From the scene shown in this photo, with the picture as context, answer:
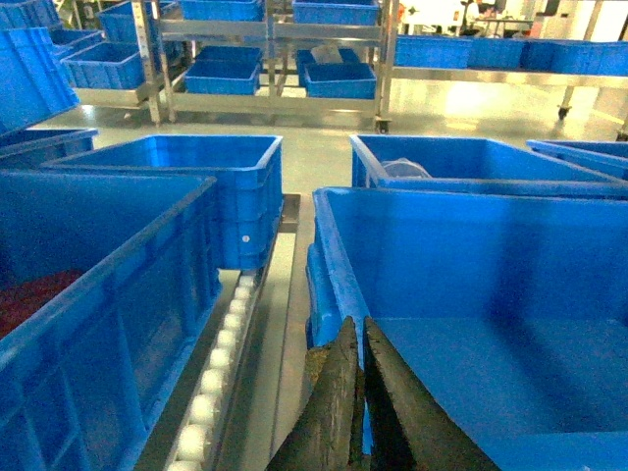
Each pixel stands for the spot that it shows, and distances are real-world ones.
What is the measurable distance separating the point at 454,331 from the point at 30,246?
60.6 cm

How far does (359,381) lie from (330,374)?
1.2 cm

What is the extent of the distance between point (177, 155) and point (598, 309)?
910 millimetres

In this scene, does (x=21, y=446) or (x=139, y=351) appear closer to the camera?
(x=21, y=446)

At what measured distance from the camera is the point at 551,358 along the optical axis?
1.453 ft

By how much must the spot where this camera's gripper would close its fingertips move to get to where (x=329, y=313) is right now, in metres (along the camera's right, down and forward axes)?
(-0.005, 0.019, 0.135)

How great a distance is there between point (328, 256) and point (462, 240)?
0.806ft

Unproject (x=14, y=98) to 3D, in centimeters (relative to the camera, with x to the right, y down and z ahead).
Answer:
(-58.8, -27.6, 74.9)

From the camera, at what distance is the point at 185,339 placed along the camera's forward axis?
45.0 cm

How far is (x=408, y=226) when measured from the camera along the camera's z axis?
1.439ft

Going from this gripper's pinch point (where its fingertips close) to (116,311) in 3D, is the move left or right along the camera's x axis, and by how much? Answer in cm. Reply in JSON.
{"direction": "left", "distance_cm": 16.0}

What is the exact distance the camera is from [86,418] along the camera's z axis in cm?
25.5

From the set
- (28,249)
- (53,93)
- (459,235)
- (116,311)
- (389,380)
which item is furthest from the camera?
(53,93)

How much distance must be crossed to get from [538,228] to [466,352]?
0.167 metres

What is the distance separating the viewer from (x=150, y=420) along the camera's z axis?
34.5 centimetres

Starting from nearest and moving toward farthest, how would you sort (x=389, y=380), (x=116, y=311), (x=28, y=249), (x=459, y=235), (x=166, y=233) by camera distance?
(x=389, y=380), (x=116, y=311), (x=166, y=233), (x=459, y=235), (x=28, y=249)

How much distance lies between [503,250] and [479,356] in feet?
0.415

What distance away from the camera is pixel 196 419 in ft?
1.247

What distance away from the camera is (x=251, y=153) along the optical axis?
97.0 cm

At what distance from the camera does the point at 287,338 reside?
0.439 meters

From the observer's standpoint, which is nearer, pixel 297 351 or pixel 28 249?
pixel 297 351

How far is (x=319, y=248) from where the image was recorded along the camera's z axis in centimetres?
30.9

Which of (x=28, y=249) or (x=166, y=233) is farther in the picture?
(x=28, y=249)

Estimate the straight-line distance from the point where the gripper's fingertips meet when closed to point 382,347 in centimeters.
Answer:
1.4

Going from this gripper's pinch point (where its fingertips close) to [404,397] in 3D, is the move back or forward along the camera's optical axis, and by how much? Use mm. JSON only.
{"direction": "back", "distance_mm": 27}

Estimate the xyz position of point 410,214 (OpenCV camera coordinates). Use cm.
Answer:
(9.6, -3.2, 43.3)

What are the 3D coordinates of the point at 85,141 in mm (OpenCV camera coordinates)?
(-560, -241, 929)
